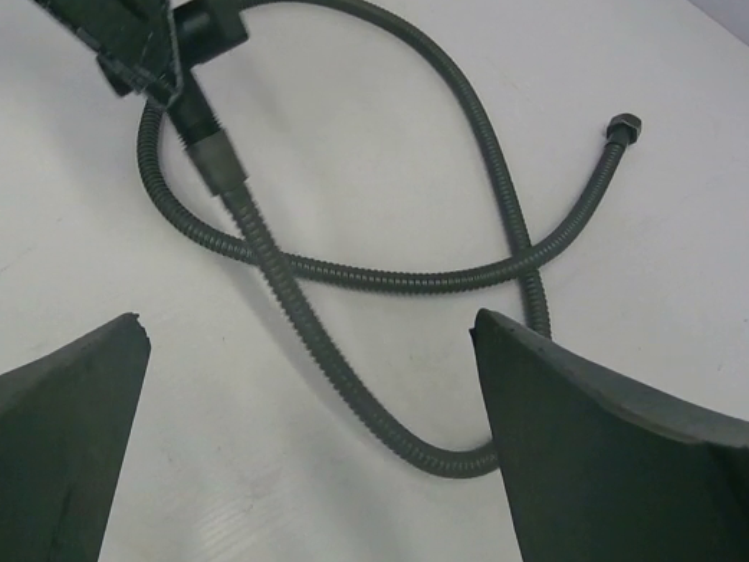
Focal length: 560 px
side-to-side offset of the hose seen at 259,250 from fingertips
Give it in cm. 2.5 cm left
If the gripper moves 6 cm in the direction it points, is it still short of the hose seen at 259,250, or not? yes
